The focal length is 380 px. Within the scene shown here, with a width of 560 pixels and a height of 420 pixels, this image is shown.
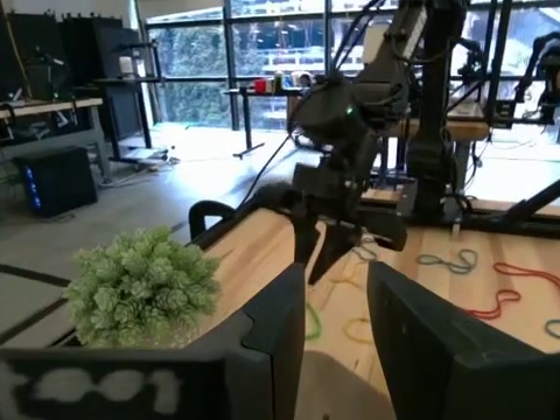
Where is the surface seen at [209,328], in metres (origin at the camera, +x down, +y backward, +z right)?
(0.147, -0.475, -0.087)

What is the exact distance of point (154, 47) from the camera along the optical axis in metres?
4.66

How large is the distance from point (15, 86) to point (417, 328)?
4.32 meters

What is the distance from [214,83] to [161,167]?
1.36 meters

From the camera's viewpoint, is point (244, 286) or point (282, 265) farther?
point (282, 265)

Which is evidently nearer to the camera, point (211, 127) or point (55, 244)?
point (55, 244)

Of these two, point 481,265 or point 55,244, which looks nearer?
point 481,265

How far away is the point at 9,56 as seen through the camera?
3536 mm

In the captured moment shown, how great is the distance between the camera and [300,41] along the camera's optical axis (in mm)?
4548

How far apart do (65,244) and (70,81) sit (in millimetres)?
2038

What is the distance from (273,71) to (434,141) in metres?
4.46

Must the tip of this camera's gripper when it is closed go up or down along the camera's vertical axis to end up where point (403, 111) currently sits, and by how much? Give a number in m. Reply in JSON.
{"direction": "up", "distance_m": 0.142}

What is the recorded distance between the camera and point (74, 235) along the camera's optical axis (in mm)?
2918

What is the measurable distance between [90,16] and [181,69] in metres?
1.18

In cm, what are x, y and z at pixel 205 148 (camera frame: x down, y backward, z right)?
(-81.8, -514.6, -98.0)

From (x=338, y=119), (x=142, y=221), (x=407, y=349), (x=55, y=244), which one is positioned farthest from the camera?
(x=142, y=221)

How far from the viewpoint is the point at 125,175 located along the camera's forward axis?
4376 millimetres

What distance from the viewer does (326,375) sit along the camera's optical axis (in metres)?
0.39

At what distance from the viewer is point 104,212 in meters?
3.31

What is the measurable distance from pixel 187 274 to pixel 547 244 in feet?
2.00

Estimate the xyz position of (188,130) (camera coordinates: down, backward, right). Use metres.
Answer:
(-1.138, -5.493, -1.292)

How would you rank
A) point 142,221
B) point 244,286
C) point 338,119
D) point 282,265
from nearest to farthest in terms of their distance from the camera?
point 338,119
point 244,286
point 282,265
point 142,221

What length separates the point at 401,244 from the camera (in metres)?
0.42

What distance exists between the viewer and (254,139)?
5.24 m

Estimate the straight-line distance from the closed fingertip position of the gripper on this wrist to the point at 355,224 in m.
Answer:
0.33

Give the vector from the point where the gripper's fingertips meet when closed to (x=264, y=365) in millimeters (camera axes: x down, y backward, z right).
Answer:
(1, 58, -20)

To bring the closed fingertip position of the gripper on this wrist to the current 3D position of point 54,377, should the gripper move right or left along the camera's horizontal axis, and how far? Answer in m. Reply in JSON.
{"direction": "left", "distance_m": 0.039}
